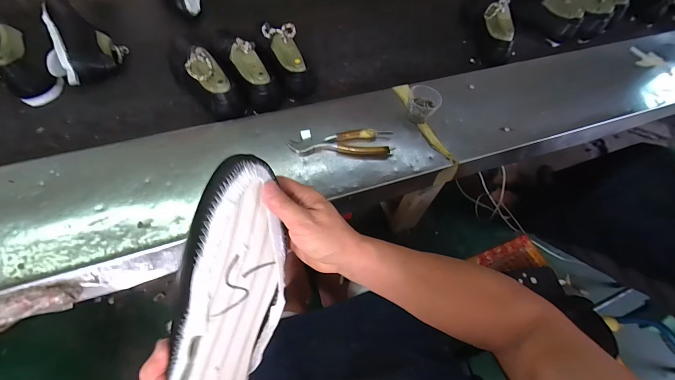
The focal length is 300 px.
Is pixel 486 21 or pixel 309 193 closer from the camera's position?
pixel 309 193

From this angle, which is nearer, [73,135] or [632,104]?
[73,135]

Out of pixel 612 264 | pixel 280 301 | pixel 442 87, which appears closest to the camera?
pixel 280 301

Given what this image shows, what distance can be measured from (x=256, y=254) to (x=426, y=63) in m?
0.68

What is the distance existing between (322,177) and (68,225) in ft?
1.31

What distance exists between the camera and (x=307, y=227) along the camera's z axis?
30.0cm

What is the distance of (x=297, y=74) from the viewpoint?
63.0cm

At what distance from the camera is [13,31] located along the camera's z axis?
601 millimetres

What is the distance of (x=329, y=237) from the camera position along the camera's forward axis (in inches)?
11.89

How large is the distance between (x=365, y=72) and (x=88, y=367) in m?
1.22

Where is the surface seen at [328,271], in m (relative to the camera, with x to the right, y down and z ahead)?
(-0.010, 0.091, 0.336)

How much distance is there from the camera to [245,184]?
0.30 meters

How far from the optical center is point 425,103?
599 millimetres

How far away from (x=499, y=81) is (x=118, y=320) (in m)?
1.37

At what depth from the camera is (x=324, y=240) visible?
0.30 metres

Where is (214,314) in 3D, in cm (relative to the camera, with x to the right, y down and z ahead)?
(-12.0, 12.2, 29.3)

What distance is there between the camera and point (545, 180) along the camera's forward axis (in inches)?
46.46

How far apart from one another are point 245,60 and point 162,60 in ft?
0.83

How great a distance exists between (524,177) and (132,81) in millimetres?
1491

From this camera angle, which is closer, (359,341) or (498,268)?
(359,341)

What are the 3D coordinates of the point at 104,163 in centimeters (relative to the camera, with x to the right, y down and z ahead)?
(-39.5, -4.4, 50.9)

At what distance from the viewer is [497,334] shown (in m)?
0.30

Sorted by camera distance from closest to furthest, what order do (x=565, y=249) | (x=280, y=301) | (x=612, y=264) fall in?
1. (x=280, y=301)
2. (x=612, y=264)
3. (x=565, y=249)
